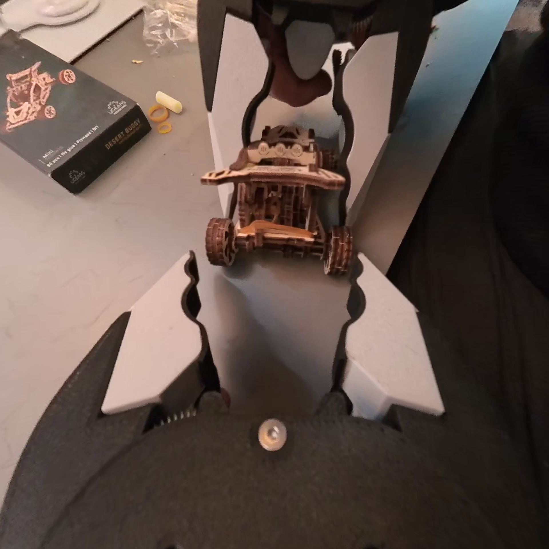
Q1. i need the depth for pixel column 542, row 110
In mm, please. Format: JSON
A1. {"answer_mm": 151}

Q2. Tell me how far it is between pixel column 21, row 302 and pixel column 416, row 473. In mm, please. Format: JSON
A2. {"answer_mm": 242}

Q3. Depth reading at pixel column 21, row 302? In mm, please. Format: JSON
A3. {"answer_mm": 165}

